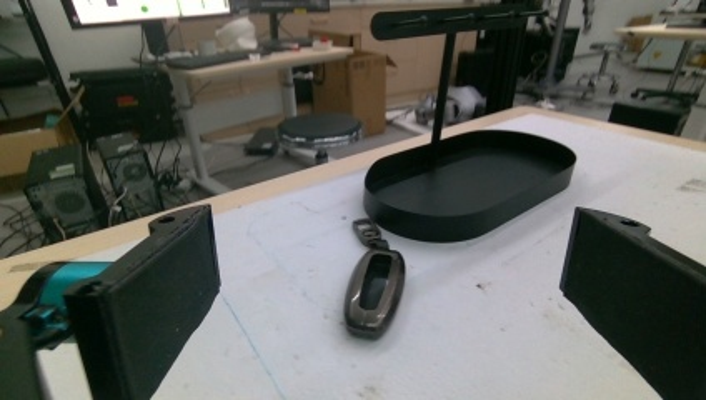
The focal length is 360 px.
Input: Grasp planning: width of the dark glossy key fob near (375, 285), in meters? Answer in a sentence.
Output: The width across the dark glossy key fob near (375, 285) works out to 0.039 m.
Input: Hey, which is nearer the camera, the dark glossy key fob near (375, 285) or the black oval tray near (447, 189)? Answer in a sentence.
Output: Looking at the dark glossy key fob near (375, 285) and the black oval tray near (447, 189), what sits nearer the lens is the dark glossy key fob.
